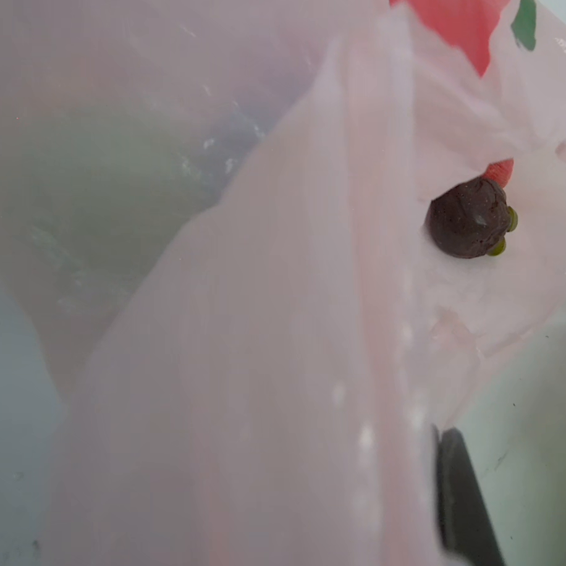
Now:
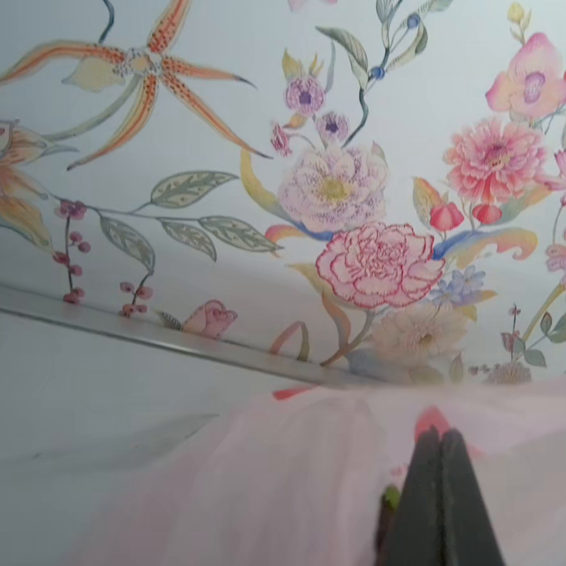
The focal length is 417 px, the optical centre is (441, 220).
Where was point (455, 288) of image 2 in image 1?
out of view
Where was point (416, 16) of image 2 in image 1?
out of view
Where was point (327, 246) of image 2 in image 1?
out of view
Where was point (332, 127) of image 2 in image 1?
out of view
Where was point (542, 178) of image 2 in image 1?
out of view
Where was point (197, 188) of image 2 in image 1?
out of view
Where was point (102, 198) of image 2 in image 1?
out of view
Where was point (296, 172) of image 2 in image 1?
out of view
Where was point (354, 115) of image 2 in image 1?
out of view
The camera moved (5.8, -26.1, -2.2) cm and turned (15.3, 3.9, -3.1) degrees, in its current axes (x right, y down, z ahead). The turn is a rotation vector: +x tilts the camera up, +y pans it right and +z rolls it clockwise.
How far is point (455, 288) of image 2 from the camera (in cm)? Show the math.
Match in image 1: out of view, so can't triangulate
Depth: about 57.5 cm
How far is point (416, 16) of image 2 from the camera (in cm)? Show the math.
Match in image 1: out of view, so can't triangulate
Depth: about 39.5 cm
